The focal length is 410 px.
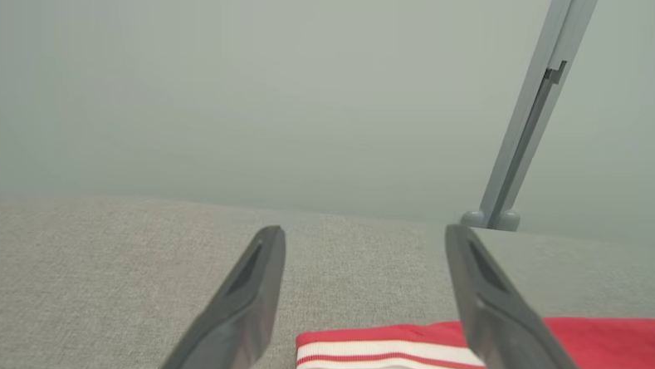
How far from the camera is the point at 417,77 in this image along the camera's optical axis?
23.42 inches

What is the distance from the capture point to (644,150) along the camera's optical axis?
64.5 centimetres

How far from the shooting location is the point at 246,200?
26.72 inches

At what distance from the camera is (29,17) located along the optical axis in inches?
22.17

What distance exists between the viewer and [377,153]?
0.647 meters

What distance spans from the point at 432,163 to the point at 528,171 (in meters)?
0.179

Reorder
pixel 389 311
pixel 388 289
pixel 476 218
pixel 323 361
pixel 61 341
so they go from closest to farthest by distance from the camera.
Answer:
1. pixel 323 361
2. pixel 61 341
3. pixel 389 311
4. pixel 388 289
5. pixel 476 218

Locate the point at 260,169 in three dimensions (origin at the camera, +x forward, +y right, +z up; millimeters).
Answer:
(660, -104, 21)

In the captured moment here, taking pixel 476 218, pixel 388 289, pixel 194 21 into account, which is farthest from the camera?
pixel 476 218

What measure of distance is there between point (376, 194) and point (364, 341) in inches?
18.88

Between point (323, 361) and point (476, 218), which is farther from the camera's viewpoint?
point (476, 218)

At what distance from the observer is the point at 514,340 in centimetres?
6.7

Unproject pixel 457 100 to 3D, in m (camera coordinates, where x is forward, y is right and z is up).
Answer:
(0.609, 0.198, 0.126)

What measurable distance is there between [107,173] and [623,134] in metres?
0.836

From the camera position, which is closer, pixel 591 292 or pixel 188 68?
pixel 591 292

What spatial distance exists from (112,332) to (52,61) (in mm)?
502

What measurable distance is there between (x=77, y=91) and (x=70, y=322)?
47.1 centimetres

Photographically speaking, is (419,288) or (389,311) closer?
(389,311)

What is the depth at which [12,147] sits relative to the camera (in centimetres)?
64.2

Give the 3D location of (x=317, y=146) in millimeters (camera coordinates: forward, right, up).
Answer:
(643, -14, 57)

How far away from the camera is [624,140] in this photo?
0.640 metres

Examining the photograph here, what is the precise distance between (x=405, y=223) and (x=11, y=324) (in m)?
0.295

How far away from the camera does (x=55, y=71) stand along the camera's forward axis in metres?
0.593
